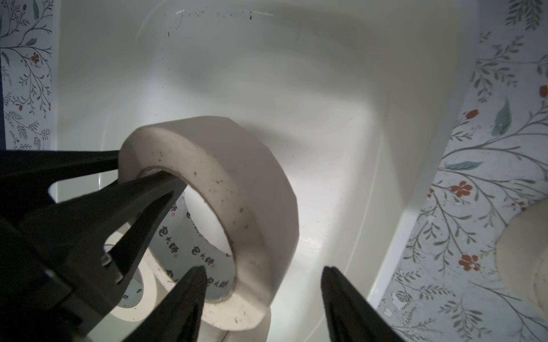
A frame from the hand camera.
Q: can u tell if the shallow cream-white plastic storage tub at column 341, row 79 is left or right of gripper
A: Right
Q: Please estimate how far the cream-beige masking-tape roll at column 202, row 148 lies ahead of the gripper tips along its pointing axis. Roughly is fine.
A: 2 cm
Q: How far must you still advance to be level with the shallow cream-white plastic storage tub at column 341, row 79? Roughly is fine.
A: 16 cm
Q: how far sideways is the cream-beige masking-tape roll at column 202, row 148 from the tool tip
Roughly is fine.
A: 3 cm left
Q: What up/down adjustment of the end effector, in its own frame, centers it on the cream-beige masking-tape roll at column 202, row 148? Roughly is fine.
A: 6 cm up
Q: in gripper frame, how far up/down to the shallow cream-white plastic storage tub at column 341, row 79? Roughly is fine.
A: 8 cm up
